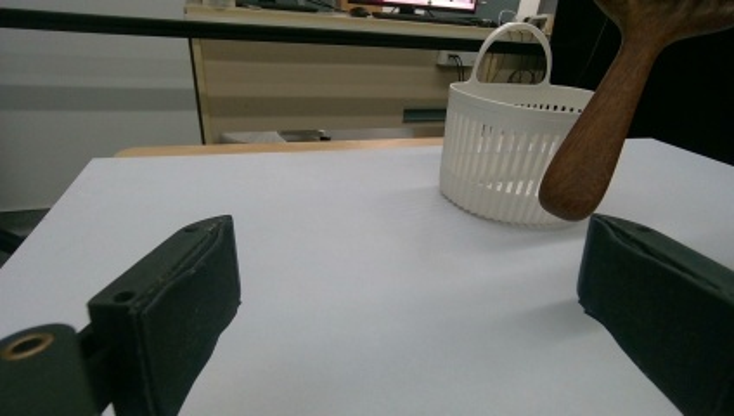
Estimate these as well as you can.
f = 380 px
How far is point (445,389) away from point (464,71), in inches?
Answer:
64.2 in
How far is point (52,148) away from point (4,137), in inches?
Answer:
4.5 in
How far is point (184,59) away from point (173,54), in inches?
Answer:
1.3 in
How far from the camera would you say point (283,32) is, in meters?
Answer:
1.031 m
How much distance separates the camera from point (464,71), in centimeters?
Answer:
161.4 cm
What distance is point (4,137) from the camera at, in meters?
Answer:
1.139 m
